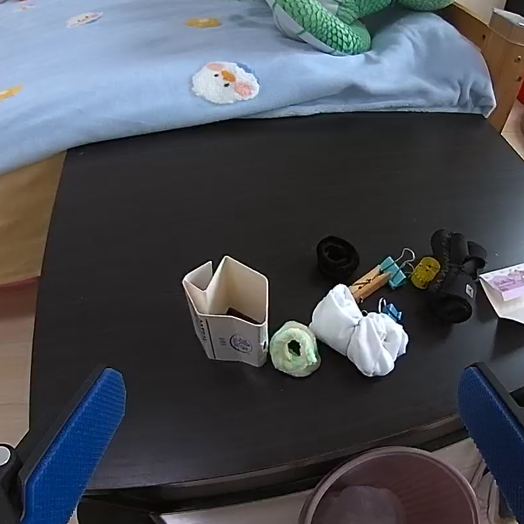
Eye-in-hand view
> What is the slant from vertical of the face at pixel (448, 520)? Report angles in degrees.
4 deg
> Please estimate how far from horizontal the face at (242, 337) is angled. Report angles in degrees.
89 deg
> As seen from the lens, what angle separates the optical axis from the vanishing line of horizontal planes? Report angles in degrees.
53 deg
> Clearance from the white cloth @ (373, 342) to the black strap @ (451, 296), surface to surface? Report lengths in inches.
2 in
